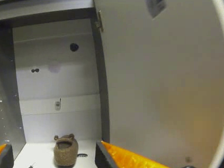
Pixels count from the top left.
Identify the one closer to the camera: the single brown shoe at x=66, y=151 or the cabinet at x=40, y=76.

The single brown shoe is closer to the camera.

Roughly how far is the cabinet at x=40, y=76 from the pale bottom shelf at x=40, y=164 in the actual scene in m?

Approximately 0.41 m.

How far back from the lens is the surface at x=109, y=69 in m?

Somewhere near 0.44 m.

